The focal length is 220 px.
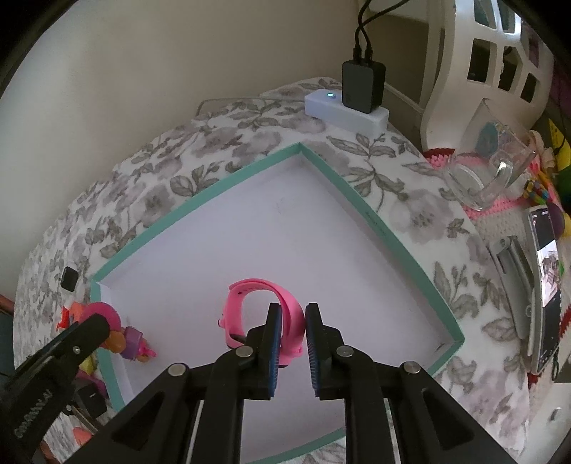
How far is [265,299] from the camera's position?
173mm

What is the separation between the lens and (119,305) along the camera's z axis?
19.3 centimetres

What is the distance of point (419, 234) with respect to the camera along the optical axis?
0.579ft

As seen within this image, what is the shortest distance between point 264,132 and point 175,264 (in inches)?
8.14

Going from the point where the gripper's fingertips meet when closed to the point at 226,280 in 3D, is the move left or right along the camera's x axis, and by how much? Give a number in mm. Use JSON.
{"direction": "left", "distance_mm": 55}

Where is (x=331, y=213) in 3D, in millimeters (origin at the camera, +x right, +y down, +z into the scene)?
(38, -35, 198)

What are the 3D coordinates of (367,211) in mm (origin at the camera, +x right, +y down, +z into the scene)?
(63, -32, 167)

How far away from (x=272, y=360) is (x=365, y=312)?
0.101 metres

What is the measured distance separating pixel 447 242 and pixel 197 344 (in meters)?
0.243

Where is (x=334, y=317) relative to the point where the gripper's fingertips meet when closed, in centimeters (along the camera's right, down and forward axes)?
(3.3, 1.3, 2.9)

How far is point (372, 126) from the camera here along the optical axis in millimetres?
226

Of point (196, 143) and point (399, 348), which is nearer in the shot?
point (399, 348)

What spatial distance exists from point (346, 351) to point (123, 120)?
530 millimetres

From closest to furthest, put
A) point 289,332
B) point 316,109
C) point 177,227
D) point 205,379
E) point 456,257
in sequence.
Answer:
1. point 205,379
2. point 289,332
3. point 456,257
4. point 177,227
5. point 316,109

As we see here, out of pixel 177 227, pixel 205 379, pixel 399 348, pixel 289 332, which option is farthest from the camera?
pixel 177 227

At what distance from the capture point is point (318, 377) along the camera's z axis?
69 millimetres

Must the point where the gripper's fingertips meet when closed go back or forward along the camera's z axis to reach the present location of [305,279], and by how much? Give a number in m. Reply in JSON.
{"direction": "forward", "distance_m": 0.045}

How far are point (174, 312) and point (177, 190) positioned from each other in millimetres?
157

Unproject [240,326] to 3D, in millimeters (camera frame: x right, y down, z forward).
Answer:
(-34, 53, 146)

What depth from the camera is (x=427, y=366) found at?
0.124 m

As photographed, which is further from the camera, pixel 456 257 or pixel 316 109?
pixel 316 109

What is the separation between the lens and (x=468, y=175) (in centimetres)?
19.3

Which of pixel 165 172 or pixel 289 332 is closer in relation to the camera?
pixel 289 332

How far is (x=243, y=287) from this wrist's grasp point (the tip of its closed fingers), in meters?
0.037

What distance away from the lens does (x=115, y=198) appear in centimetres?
28.4

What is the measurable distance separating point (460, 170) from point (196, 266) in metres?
0.321

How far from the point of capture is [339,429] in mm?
110
